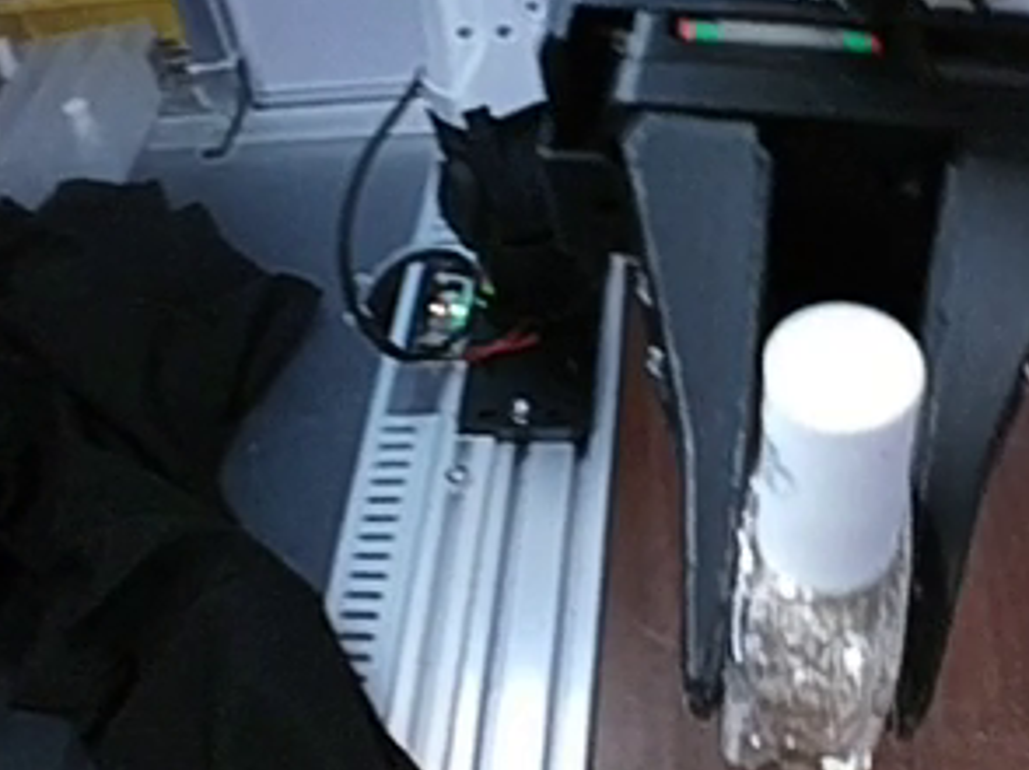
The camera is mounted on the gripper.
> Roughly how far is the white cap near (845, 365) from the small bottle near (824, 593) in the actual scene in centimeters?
roughly 3 cm
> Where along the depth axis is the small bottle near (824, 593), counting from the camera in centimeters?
roughly 13 cm
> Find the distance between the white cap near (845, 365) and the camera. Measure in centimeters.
roughly 11 cm
